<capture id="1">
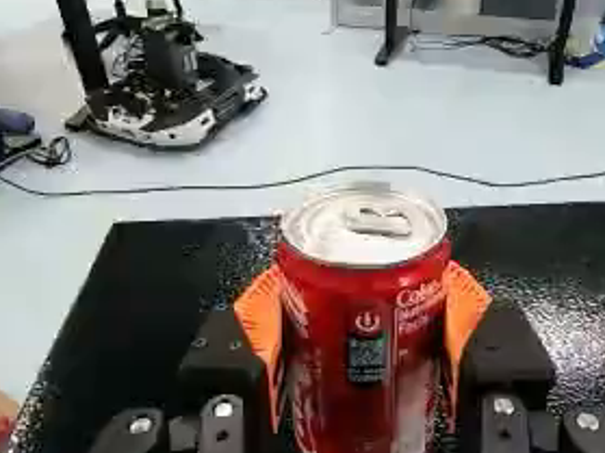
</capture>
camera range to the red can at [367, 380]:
0.6 feet
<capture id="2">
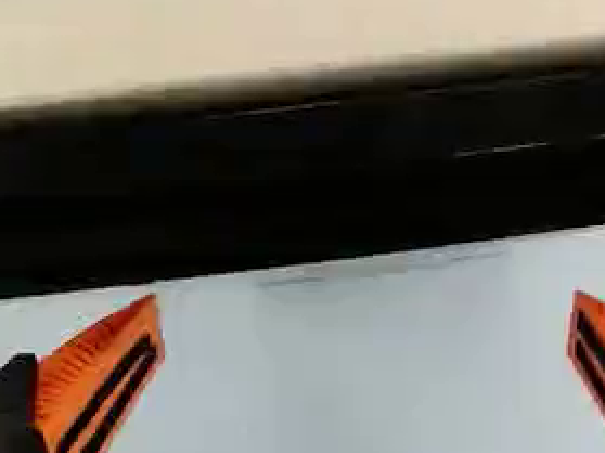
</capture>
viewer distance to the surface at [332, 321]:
2.9 feet
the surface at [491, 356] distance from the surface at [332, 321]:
0.9 feet
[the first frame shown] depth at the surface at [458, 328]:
0.5 feet
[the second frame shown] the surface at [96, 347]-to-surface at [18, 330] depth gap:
2.5 feet
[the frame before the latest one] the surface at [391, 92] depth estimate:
7.7 feet
